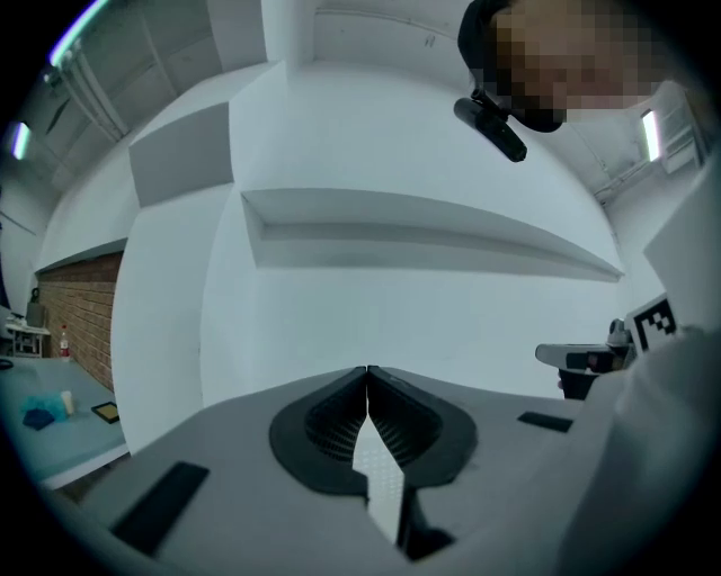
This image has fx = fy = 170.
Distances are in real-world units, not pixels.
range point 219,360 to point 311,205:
0.421 metres
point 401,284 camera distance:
0.490 metres
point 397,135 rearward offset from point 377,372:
0.352 metres
